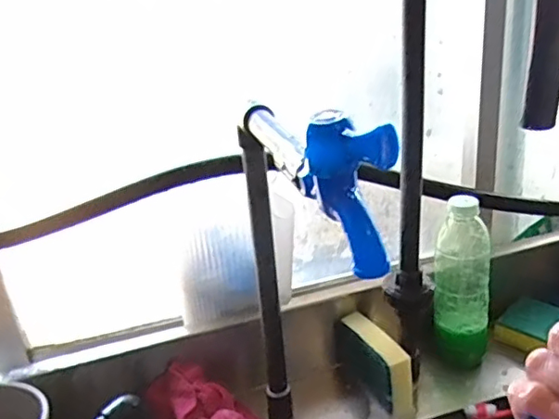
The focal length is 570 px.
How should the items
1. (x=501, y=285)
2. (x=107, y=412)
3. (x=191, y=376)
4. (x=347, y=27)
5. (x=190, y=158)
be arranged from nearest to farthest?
(x=107, y=412), (x=191, y=376), (x=347, y=27), (x=501, y=285), (x=190, y=158)

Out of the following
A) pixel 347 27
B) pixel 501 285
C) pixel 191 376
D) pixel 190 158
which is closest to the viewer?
pixel 191 376

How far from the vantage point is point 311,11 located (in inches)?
27.95

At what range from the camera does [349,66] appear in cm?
72.4

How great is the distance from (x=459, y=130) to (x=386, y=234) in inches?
6.97

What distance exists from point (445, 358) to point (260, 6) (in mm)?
504

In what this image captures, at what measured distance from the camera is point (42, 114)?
2.869 ft

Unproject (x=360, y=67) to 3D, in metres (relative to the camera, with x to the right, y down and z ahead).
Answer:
(0.101, -0.178, 0.716)

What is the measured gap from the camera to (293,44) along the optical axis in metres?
0.74

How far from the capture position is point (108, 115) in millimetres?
870

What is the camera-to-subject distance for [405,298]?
580 millimetres

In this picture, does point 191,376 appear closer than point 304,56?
Yes

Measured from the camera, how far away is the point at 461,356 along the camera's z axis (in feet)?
2.20

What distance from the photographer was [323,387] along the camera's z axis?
71.6 cm

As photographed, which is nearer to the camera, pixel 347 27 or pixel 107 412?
pixel 107 412

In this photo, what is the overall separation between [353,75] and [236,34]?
175 millimetres

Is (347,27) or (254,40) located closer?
(347,27)

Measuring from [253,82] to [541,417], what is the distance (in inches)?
24.00

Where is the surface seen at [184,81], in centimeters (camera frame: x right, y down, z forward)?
(-13.9, -18.8, 83.8)

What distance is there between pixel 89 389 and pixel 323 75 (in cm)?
47.2

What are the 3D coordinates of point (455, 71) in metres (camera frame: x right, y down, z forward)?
(0.226, -0.177, 0.736)

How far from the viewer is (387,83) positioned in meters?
0.71

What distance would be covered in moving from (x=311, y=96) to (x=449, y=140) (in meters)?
0.20
